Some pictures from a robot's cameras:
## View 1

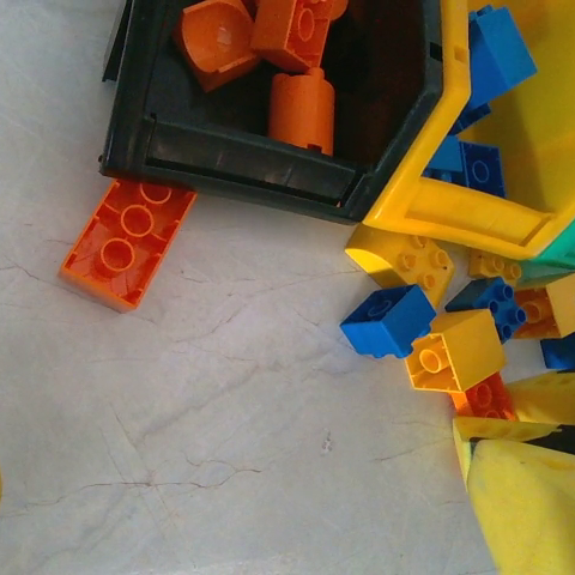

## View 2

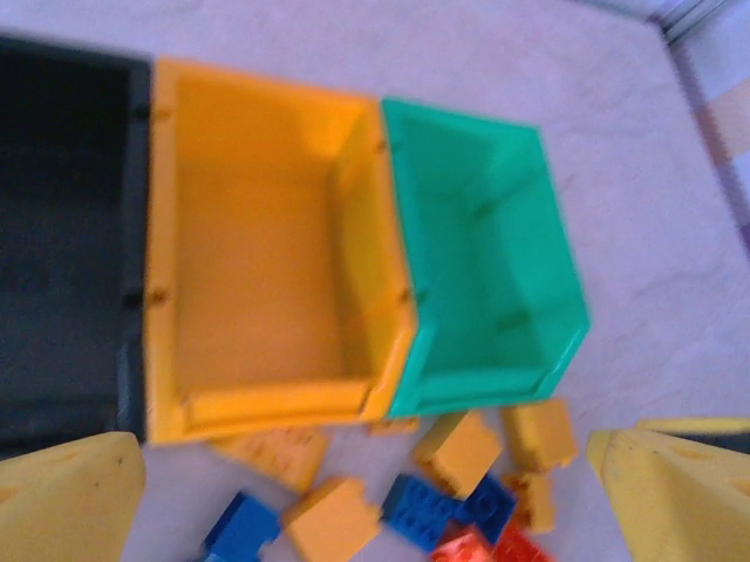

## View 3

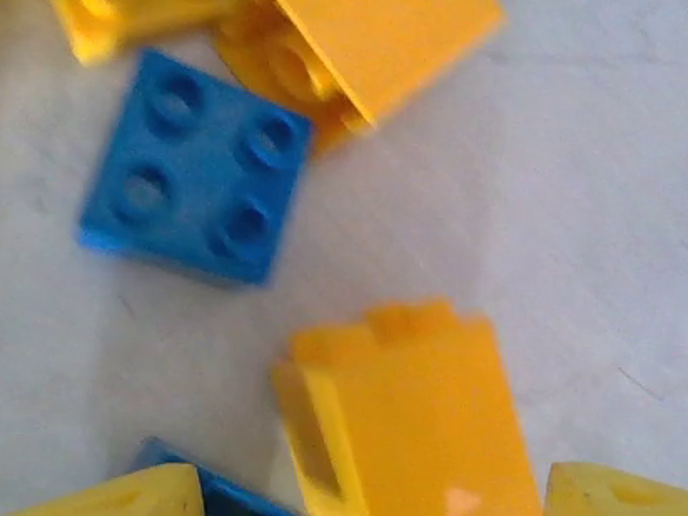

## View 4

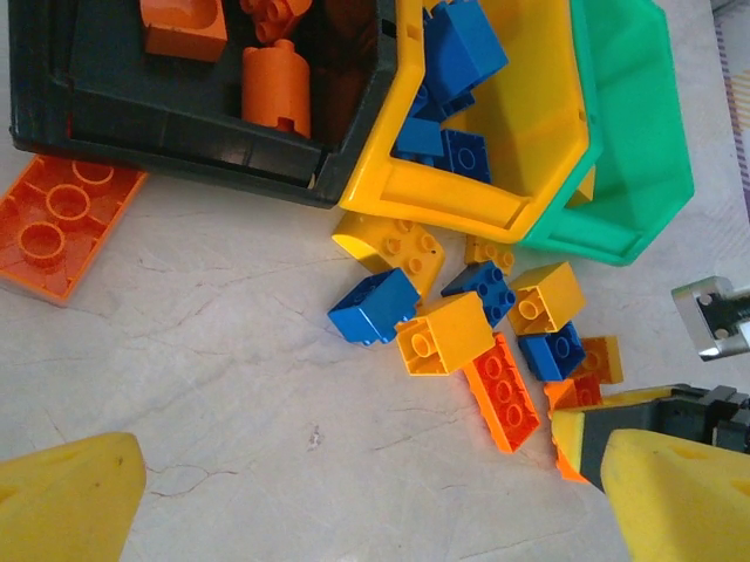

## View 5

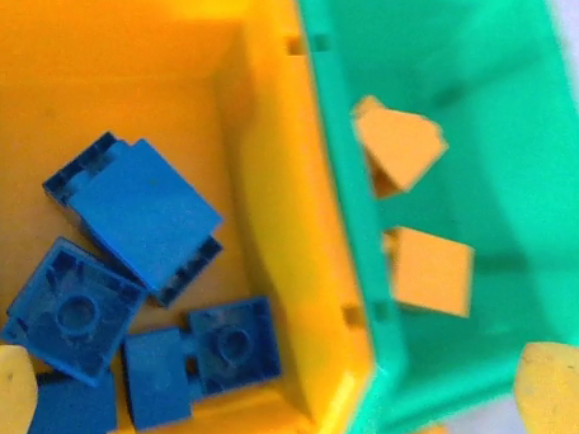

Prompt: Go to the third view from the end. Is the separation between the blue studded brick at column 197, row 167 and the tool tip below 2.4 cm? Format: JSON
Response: {"answer": false}

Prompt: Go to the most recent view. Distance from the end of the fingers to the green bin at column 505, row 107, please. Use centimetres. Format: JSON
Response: {"answer_cm": 18.9}

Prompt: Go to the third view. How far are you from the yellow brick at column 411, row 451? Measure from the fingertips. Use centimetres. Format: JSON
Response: {"answer_cm": 1.4}

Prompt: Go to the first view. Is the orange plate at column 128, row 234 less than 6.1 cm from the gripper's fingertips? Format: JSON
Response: {"answer": false}

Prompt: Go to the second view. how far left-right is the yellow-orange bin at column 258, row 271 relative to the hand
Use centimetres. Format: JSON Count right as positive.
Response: {"right_cm": -6.9}

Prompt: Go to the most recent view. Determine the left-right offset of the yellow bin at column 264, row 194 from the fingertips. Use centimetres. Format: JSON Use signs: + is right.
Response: {"right_cm": -0.2}

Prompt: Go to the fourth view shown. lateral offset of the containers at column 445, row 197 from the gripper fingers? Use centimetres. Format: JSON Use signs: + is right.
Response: {"right_cm": 3.8}

